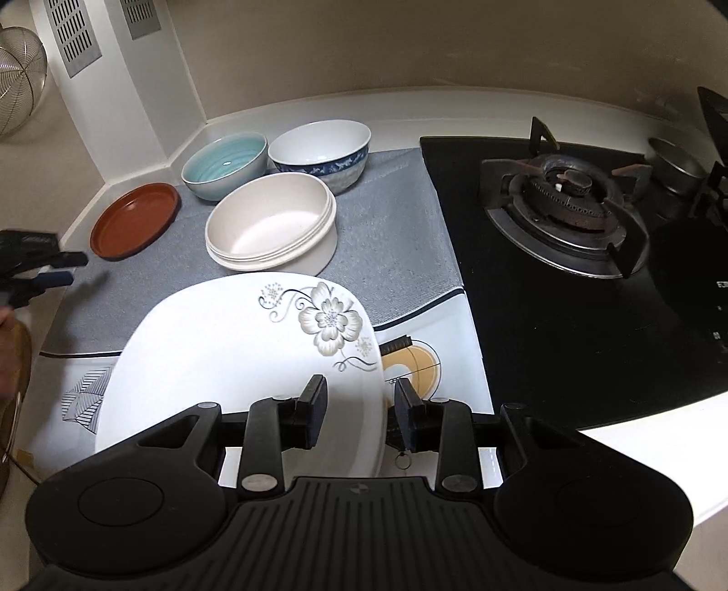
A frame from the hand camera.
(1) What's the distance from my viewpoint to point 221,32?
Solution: roughly 378 millimetres
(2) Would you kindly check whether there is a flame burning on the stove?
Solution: No, there isn't.
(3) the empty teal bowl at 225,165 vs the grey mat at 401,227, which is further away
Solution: the empty teal bowl
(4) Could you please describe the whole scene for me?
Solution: This is a kitchen counter with a black gas stove on the right and a grey and white mat on the left. On the mat are a large white plate with a flower design, a reddish-brown plate and several bowls. A black two-fingered gripper reaches in from the bottom of the view.
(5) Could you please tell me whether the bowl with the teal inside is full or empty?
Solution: The bowl with the teal inside looks empty.
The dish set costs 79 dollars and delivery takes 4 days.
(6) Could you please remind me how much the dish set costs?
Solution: The dish set costs 79 dollars.
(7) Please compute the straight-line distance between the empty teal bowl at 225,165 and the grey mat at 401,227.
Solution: roughly 282 millimetres
